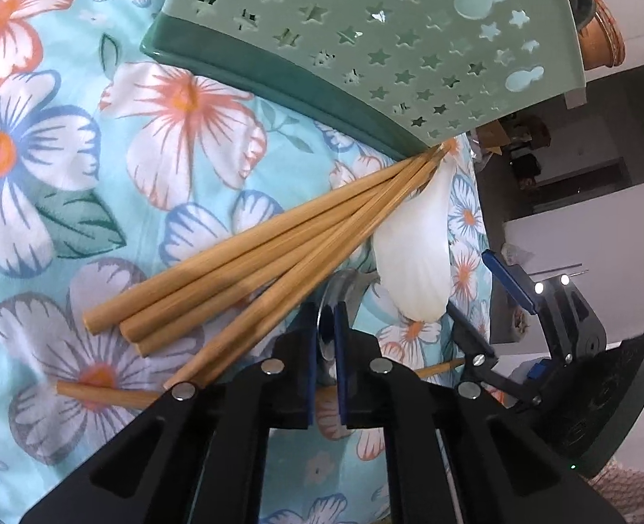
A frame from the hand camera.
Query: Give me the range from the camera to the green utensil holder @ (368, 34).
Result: Depth: 3.3 inches.
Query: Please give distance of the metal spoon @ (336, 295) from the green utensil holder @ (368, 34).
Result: roughly 4.3 inches
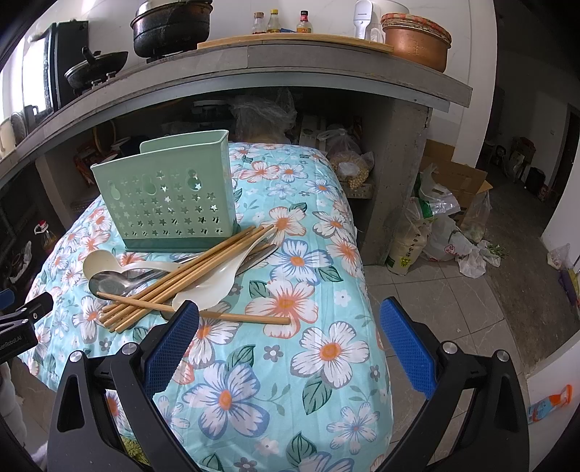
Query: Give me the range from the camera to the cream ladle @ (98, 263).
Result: Depth: 9.2 inches.
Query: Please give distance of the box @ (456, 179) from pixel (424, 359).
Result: roughly 43.1 inches
